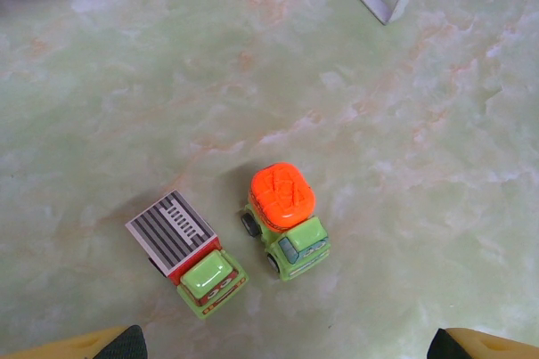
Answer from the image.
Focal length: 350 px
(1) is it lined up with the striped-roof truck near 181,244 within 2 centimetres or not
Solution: No
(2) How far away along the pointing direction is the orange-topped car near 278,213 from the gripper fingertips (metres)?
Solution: 0.066 metres
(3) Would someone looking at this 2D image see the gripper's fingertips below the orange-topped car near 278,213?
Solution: Yes
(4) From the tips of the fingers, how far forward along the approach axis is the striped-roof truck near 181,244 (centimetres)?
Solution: 4.8 centimetres
